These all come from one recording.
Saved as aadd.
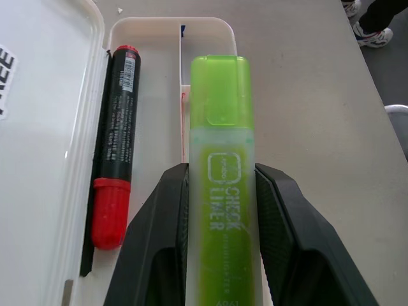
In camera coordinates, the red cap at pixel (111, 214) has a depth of 130 mm.
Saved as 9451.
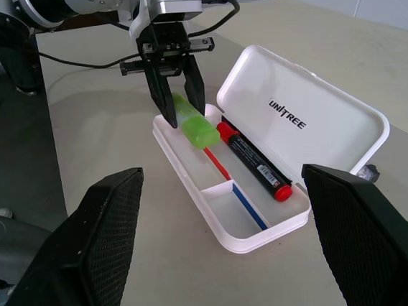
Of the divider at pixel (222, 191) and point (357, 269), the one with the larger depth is the divider at pixel (222, 191).
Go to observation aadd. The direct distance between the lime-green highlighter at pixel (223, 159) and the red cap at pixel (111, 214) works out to 76 mm.
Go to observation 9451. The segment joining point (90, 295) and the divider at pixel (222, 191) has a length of 225 mm.
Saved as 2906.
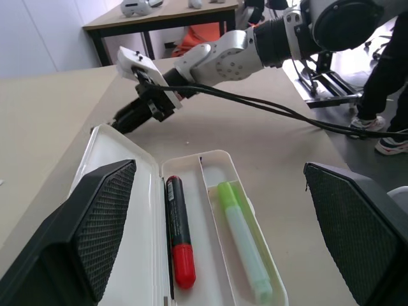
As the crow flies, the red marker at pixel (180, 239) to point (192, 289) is 43 mm.
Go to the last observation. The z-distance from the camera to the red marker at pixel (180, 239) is 229 mm.
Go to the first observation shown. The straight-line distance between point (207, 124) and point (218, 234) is 40 mm.
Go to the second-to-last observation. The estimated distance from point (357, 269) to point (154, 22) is 275 mm.
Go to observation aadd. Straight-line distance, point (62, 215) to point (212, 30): 169 mm.
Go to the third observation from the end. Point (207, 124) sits 93 mm from the camera.
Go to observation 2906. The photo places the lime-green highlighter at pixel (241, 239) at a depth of 234 mm.
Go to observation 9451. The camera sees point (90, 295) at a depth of 60 mm.
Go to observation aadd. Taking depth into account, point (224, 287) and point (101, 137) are 111 mm apart.
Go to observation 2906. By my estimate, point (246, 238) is 234 mm from the camera.
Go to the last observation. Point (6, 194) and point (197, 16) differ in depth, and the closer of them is point (6, 194).
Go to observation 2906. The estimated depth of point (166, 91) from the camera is 339 mm.
